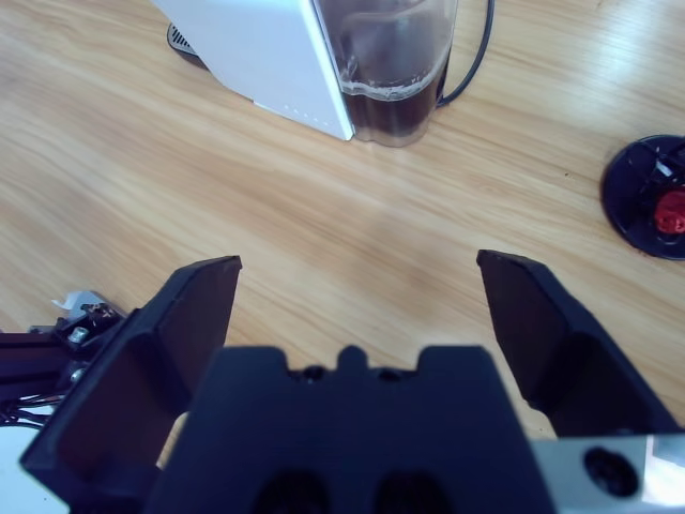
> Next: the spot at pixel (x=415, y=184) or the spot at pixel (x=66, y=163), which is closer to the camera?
the spot at pixel (x=415, y=184)
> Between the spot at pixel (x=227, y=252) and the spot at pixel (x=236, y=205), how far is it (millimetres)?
roughly 51 mm
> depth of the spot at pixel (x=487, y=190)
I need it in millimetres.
roughly 294 mm
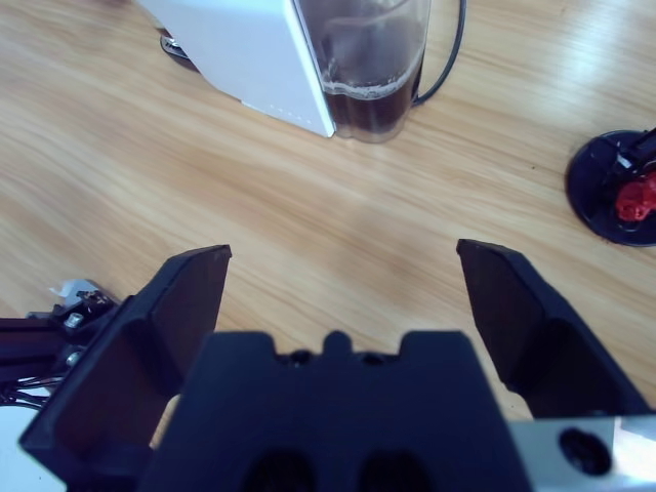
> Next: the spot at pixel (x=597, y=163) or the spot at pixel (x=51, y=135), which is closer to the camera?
the spot at pixel (x=597, y=163)
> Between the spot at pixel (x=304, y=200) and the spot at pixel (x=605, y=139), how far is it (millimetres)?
roughly 290 mm
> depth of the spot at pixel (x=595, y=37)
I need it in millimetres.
roughly 303 mm
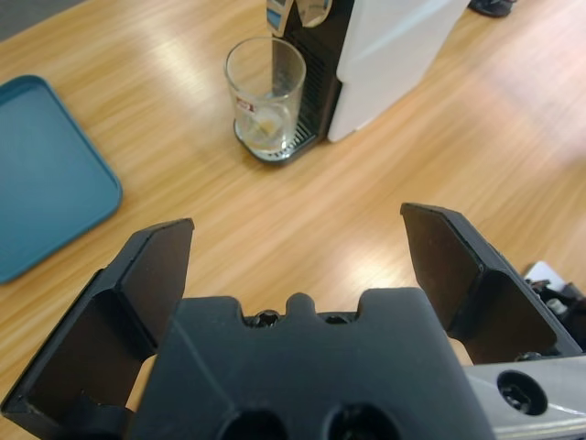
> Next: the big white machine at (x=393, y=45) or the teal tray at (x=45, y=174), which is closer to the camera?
the big white machine
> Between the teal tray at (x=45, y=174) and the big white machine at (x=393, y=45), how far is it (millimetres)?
roughly 392 mm
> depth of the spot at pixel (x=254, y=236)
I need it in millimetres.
roughly 304 mm
